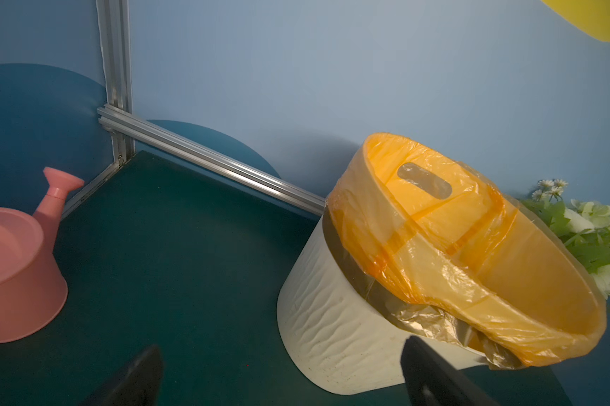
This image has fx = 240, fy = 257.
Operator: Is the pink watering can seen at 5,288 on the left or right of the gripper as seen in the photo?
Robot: left
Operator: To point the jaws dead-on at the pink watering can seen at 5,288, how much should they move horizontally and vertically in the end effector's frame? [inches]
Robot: left by 10.1 inches, down by 2.8 inches
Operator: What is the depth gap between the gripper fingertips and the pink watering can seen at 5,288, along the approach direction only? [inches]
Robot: ~4.5 inches
